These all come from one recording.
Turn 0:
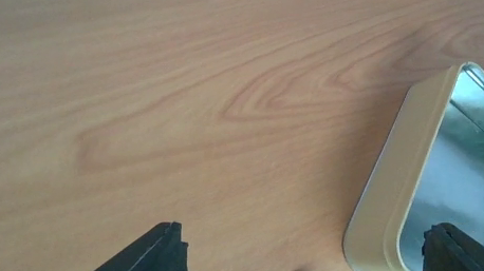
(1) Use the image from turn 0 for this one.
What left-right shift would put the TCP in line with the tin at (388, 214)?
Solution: Right: 0.055 metres.
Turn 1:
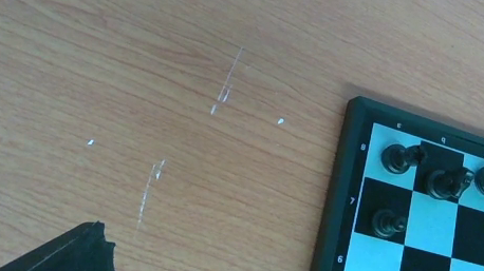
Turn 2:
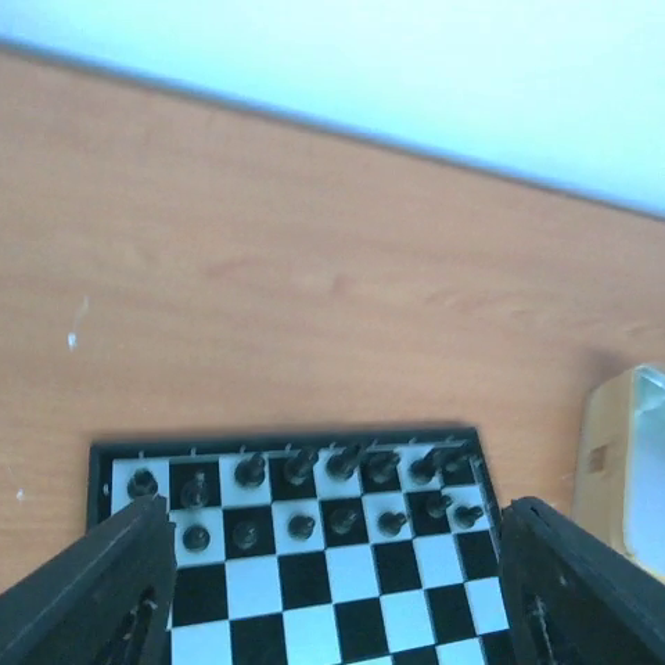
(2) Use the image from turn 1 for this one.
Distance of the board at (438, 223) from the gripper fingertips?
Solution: 0.173 metres.
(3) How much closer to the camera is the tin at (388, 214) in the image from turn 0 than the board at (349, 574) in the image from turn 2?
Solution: 0.069 metres.
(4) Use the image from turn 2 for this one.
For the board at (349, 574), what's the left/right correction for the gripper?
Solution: Right: 0.009 metres.
